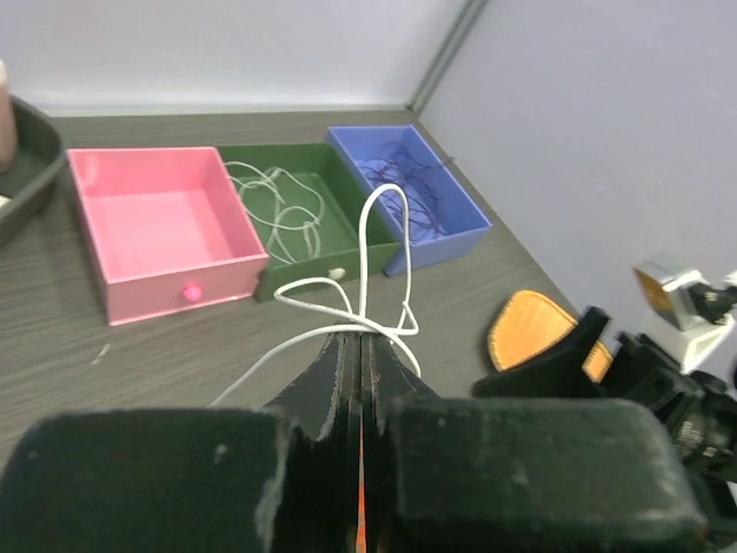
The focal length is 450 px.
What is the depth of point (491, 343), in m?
0.60
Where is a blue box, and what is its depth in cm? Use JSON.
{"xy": [449, 224], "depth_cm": 72.3}
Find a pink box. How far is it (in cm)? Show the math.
Position in the image: (173, 239)
Opposite edges: (154, 148), (190, 308)
Span in the image = sqrt((190 - 154)^2 + (308 - 148)^2) = 164 px
True span ≈ 18.1 cm
Depth = focal length * true span / span in the image = 450 * 18.1 / 164 = 49.7 cm
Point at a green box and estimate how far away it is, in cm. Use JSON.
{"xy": [316, 166], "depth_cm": 67.1}
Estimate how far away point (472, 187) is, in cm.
86.9
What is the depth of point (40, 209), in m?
0.46
